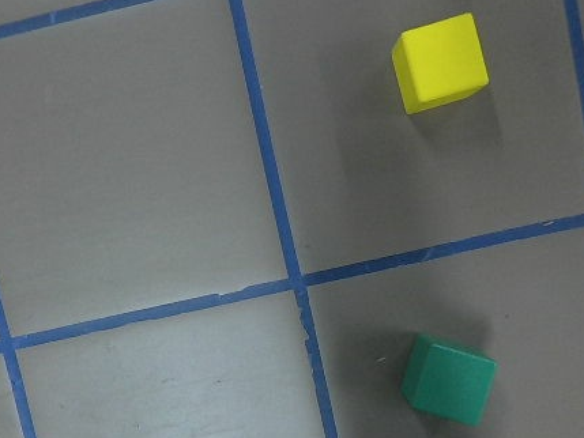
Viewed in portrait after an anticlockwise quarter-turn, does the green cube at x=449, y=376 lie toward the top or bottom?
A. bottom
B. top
B

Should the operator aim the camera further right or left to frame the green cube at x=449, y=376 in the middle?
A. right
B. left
A

